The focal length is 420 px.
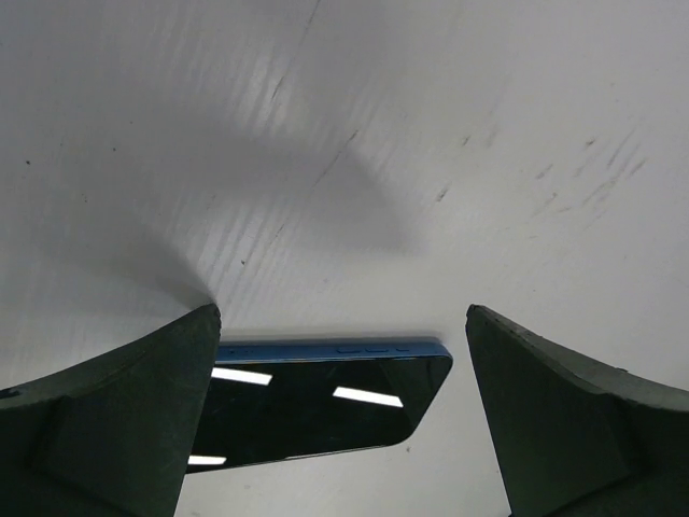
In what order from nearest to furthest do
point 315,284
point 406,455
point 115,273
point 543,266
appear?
point 115,273, point 315,284, point 543,266, point 406,455

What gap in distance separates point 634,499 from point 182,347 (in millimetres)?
105

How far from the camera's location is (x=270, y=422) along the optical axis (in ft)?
0.634

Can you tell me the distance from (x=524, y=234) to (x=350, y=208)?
0.090 m

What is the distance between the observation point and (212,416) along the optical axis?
6.94 inches

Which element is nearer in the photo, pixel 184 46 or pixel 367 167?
pixel 184 46

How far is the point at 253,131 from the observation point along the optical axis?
0.120 meters

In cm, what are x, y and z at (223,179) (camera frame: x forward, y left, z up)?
(12.5, 3.7, 2.5)

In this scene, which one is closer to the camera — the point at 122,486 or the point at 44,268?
the point at 122,486

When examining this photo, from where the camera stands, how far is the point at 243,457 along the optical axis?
0.202 metres

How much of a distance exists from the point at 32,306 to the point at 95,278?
2.0cm

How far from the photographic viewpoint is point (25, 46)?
0.300ft

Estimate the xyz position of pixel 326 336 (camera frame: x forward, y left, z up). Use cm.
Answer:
(18.1, 0.9, -3.0)

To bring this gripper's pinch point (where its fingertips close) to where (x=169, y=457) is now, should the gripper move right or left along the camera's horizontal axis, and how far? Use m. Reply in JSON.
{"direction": "left", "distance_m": 0.044}

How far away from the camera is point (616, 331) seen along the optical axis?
0.938 ft

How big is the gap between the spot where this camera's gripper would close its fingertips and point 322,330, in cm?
3.1

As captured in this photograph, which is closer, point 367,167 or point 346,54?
point 346,54

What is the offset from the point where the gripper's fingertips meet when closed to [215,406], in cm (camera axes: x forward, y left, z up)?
(2.4, 5.3, -4.1)

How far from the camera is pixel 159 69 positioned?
0.103m

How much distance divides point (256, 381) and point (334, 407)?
0.048m

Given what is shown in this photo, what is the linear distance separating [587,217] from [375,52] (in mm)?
139

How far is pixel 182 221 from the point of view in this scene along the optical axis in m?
0.128

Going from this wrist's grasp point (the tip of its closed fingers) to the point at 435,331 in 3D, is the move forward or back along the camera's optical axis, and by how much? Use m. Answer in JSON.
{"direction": "forward", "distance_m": 0.058}

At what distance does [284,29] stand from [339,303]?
0.101 meters

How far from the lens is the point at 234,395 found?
174 millimetres

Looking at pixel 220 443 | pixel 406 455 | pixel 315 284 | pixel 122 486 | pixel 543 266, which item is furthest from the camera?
pixel 406 455

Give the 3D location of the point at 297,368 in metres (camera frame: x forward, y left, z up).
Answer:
(0.178, 0.021, -0.044)
